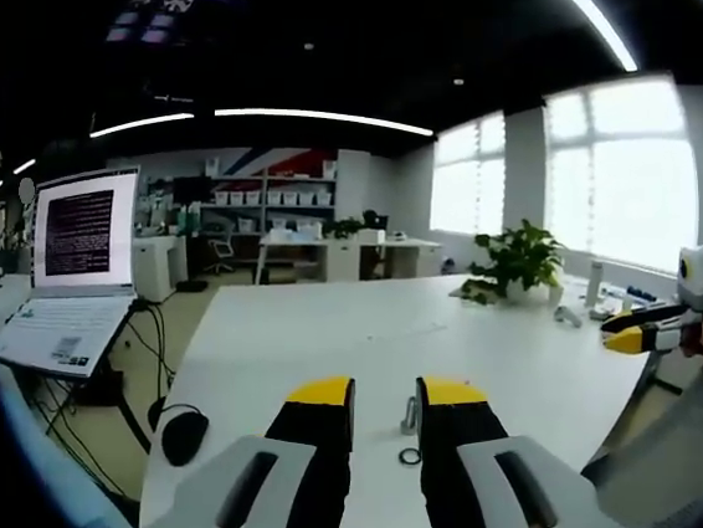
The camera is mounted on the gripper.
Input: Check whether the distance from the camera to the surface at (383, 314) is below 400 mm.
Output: No.
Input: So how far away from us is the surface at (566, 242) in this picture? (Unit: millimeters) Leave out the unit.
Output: 2024
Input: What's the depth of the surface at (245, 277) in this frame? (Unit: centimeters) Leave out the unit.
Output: 438.5
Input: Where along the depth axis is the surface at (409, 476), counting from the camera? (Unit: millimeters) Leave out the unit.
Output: 258
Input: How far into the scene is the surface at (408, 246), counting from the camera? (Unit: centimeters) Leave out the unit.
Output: 351.9
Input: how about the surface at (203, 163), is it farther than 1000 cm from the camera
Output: No.
